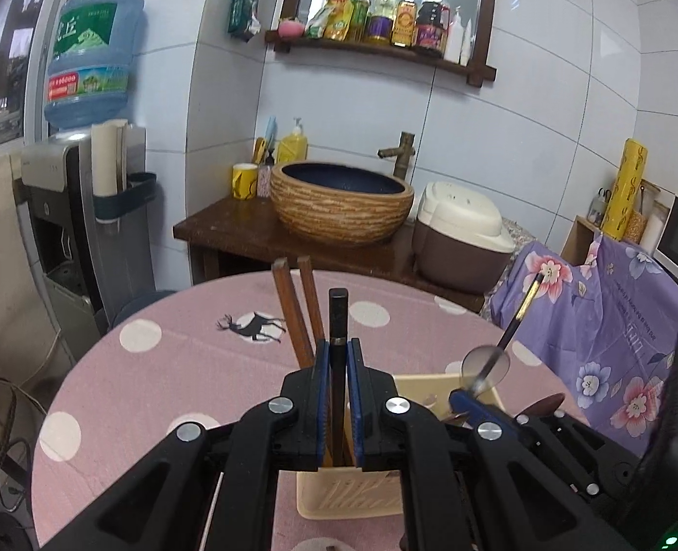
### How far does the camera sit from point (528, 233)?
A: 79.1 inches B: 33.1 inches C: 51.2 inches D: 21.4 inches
B

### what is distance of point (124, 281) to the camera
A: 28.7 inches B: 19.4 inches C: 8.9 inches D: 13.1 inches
A

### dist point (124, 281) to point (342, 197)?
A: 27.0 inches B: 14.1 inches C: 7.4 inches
A

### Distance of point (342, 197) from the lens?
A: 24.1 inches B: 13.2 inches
A

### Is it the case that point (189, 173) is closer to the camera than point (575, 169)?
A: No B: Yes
B

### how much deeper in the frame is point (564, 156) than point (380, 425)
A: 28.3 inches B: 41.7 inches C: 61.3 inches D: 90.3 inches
A

